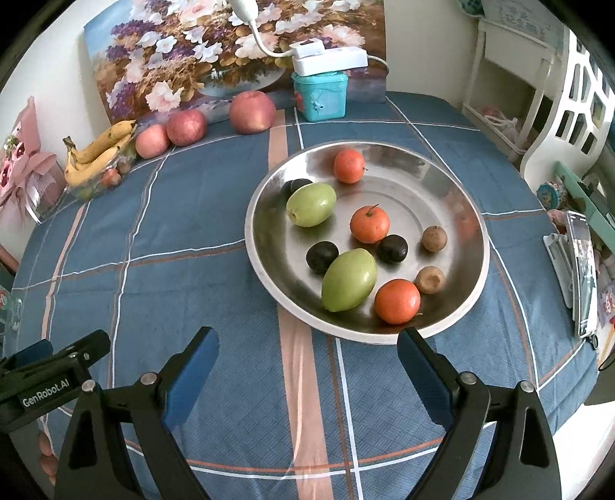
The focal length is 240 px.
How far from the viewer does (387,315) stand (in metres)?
0.16

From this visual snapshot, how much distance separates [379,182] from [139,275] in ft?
0.98

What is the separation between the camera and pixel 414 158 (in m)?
0.23

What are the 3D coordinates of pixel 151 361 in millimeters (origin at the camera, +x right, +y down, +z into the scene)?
(-146, 92, 173)

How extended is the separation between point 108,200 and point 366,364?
46.8 cm

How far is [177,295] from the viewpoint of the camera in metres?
0.20

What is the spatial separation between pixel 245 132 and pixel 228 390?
0.35 metres

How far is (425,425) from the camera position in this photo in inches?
5.25

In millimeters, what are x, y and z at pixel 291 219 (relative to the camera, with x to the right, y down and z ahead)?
(-14, -42, 216)

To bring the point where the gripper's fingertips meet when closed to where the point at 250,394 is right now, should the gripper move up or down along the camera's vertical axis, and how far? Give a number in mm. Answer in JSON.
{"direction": "down", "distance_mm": 64}

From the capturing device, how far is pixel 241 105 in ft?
0.94

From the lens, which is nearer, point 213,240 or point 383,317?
point 383,317

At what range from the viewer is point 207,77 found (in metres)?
0.30

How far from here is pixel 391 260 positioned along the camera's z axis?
0.20m

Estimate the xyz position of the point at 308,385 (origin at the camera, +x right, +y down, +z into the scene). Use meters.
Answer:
(0.001, 0.091, 0.161)

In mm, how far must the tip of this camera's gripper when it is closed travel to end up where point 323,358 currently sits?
55

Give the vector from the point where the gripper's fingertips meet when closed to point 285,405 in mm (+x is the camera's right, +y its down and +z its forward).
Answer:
(-17, 69, 24)

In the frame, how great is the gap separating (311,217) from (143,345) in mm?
207

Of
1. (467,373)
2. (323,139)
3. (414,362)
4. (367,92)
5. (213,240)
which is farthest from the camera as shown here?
(367,92)

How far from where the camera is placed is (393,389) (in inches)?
6.00

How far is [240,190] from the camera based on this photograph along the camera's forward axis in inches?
10.33

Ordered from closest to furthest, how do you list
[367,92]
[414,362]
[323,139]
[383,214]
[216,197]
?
[414,362]
[383,214]
[216,197]
[323,139]
[367,92]

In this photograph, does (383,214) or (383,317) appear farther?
(383,214)

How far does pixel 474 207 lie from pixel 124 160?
1.751 ft

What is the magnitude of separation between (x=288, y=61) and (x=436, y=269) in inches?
16.15

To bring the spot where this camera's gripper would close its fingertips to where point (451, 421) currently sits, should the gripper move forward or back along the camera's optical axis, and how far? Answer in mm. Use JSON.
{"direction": "back", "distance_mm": 77}

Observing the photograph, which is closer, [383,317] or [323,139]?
[383,317]
